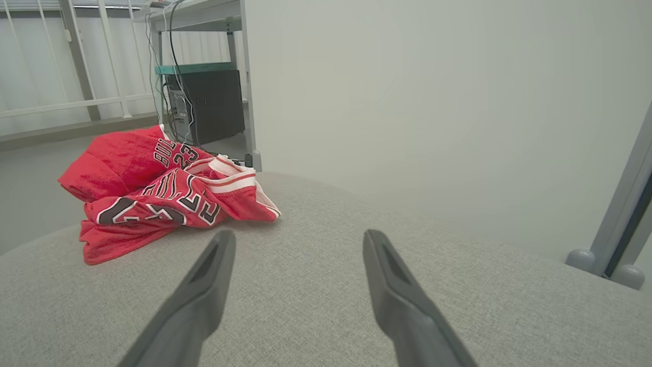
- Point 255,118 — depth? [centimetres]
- ~108.6 centimetres.
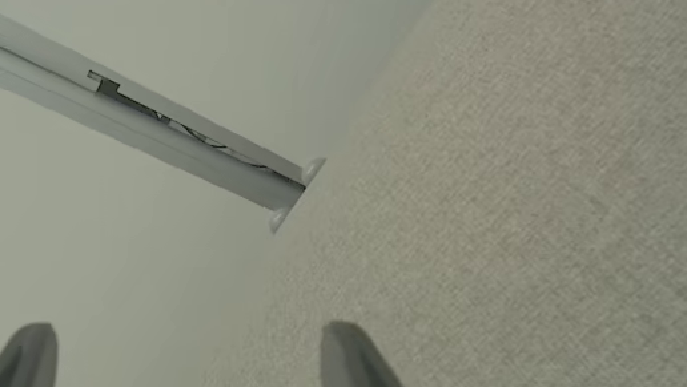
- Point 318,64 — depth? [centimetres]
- ~72.7 centimetres.
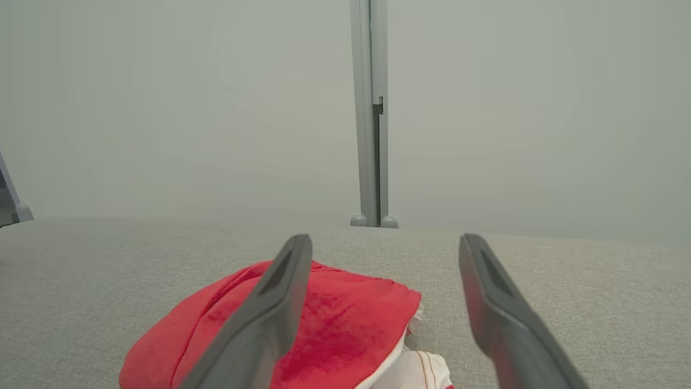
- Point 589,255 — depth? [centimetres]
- ~38.6 centimetres.
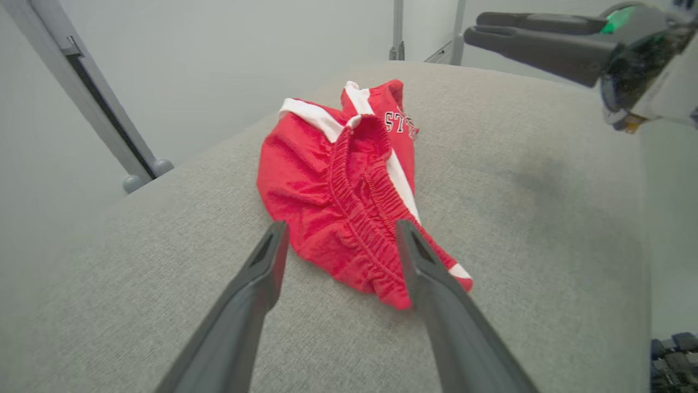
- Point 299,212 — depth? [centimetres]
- ~20.6 centimetres.
